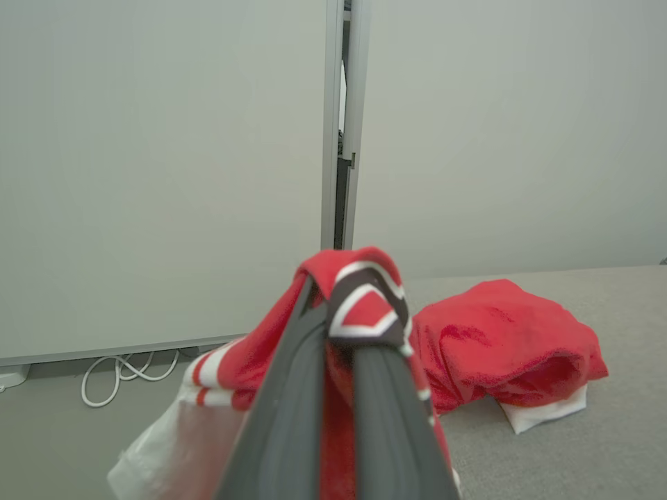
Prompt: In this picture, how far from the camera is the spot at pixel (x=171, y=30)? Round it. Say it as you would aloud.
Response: fifty-four centimetres

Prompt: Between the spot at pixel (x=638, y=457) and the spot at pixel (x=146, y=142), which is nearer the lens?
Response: the spot at pixel (x=638, y=457)

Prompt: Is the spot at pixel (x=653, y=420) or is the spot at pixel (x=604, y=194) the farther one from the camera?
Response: the spot at pixel (x=604, y=194)

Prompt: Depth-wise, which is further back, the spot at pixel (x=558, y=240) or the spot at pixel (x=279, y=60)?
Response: the spot at pixel (x=558, y=240)

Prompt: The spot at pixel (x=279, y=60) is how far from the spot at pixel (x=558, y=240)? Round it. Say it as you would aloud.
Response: eighty-one centimetres

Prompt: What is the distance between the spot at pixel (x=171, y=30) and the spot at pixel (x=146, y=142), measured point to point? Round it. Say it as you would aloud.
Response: nineteen centimetres

